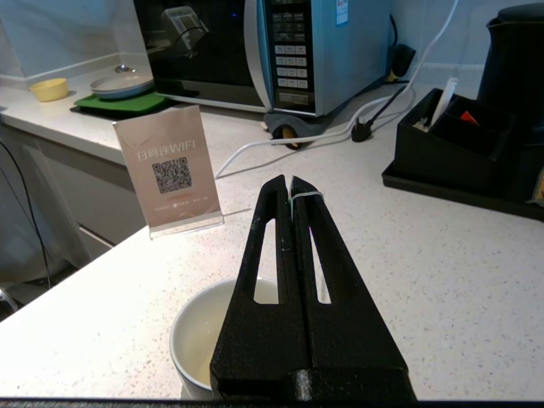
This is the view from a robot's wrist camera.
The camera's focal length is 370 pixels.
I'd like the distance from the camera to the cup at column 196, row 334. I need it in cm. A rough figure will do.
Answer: 25
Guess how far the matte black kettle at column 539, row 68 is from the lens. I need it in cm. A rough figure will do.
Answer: 53
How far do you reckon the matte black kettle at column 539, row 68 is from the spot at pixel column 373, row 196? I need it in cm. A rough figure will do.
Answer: 29
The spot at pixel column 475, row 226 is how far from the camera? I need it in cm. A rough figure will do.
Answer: 44
